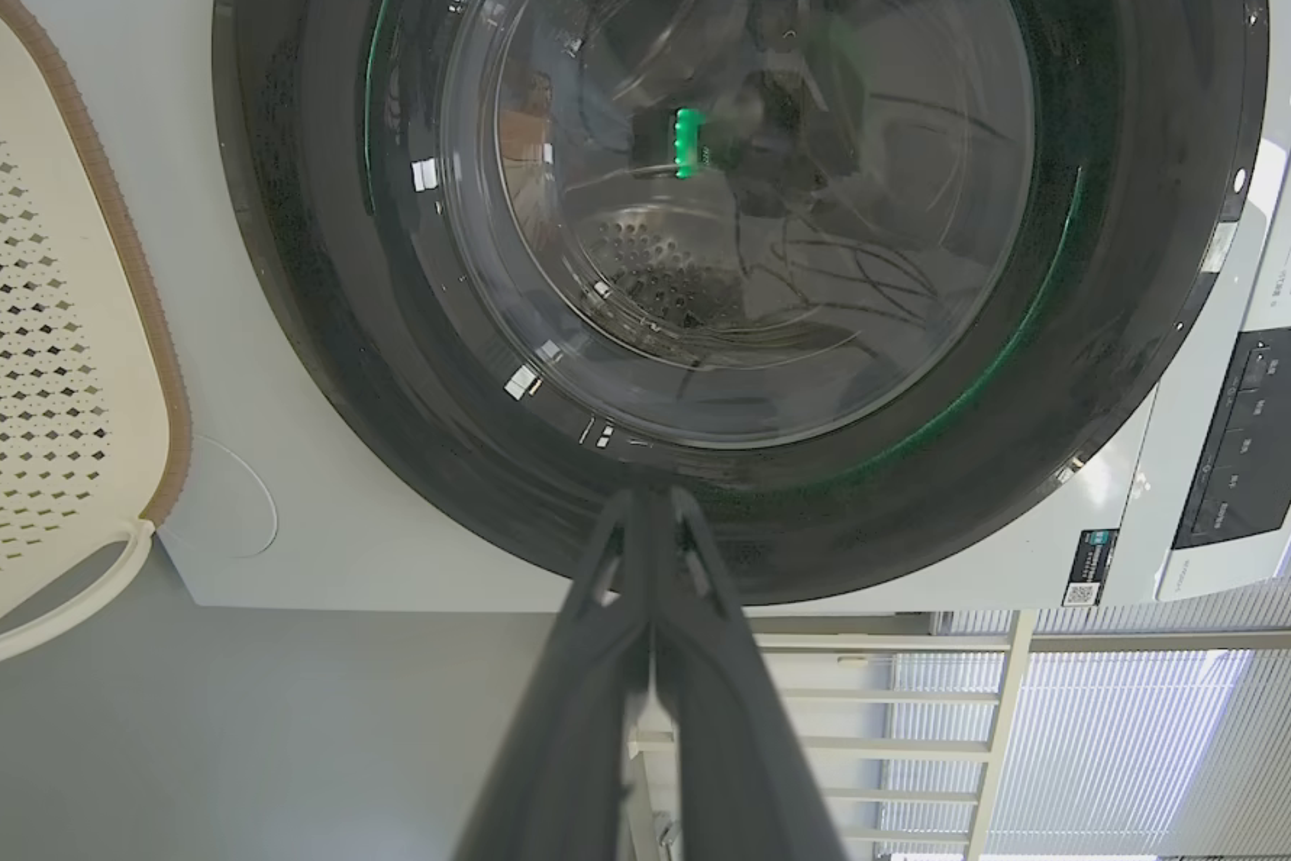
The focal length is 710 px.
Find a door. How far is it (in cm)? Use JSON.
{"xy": [1136, 358], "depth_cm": 32.1}
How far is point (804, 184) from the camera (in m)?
0.350
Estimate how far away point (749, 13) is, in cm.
32.0
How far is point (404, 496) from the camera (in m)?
0.450
